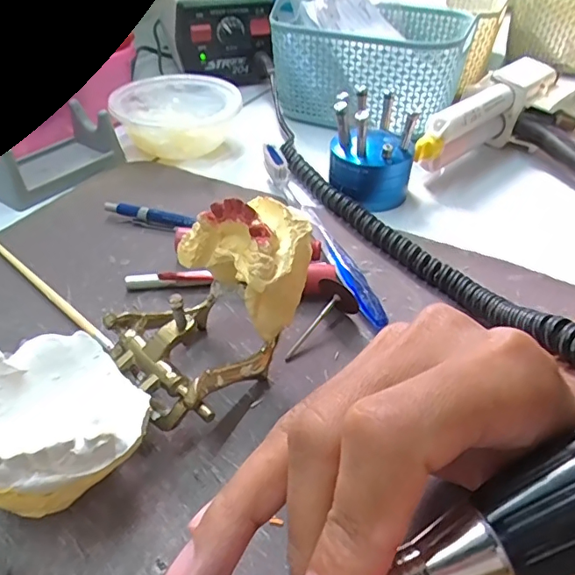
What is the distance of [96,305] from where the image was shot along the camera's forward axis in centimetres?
28.8

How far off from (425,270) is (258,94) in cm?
32.7

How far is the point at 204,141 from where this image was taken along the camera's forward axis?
0.415 metres

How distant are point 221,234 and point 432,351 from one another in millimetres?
125

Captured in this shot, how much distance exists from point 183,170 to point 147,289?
0.144 m

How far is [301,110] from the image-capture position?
469 mm

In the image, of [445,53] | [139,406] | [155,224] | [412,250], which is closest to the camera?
[139,406]

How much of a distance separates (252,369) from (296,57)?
30.8 cm

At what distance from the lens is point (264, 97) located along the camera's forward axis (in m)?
0.520

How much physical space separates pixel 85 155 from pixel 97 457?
1.028 ft

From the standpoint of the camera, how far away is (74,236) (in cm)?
33.8

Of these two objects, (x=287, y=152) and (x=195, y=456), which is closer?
(x=195, y=456)

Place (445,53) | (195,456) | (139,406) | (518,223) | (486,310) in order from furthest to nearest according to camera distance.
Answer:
(518,223)
(445,53)
(486,310)
(195,456)
(139,406)

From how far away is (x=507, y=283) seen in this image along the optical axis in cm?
30.5

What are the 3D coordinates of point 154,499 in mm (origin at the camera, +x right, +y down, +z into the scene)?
(-52, 83, 203)

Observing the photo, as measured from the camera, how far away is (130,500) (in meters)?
0.203

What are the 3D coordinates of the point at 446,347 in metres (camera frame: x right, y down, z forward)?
(0.042, 0.016, 0.137)

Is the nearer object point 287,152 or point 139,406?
point 139,406

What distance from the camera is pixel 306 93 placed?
0.455m

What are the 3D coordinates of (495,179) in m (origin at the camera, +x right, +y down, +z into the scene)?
(0.184, -0.095, 0.459)

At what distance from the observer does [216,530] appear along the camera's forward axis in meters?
0.126

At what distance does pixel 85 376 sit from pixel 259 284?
8.0 cm
